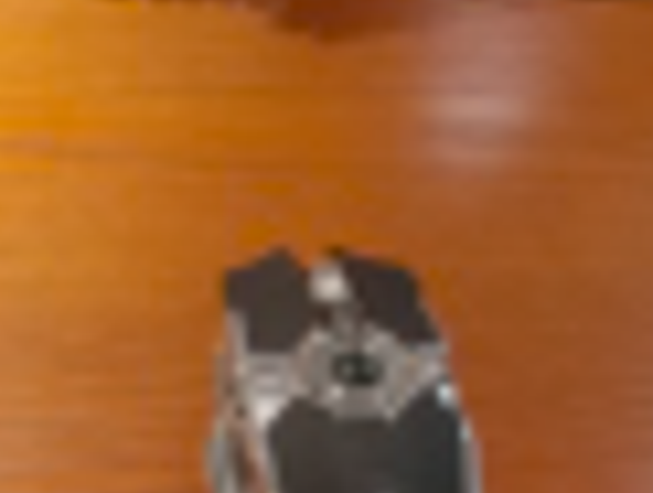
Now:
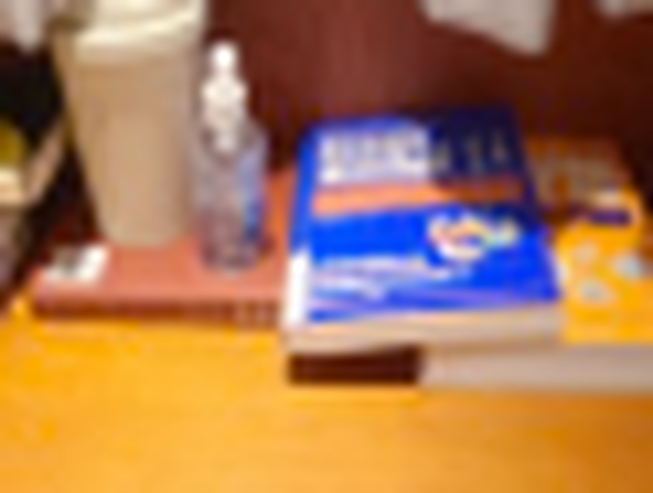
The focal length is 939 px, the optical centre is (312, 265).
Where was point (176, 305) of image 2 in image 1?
out of view
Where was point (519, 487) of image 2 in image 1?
out of view
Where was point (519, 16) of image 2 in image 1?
out of view
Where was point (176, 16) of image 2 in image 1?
out of view
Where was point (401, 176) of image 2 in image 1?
out of view
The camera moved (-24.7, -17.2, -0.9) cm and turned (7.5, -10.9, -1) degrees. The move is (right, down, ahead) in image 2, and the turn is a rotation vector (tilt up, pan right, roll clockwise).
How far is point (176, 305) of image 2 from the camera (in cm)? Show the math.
Same point in image 1: out of view, so can't triangulate
Depth by eye ~ 55.2 cm
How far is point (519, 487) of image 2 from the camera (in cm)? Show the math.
Same point in image 1: out of view, so can't triangulate
Depth by eye ~ 45.8 cm
